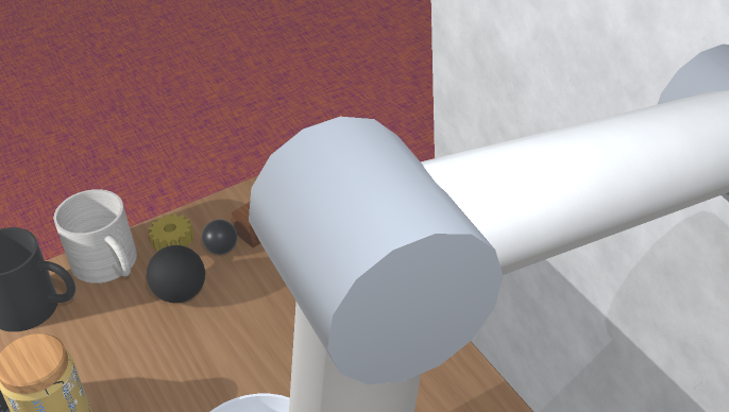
- nearest pick (the ball at (175, 274), point (412, 307)): Point (412, 307)
- nearest pick (point (155, 243), the jar at (46, 398)): The jar at (46, 398)
- nearest pick (the mug at (100, 246), point (298, 355)): Point (298, 355)
- sensor-to-point (31, 310) distance: 1.20 m
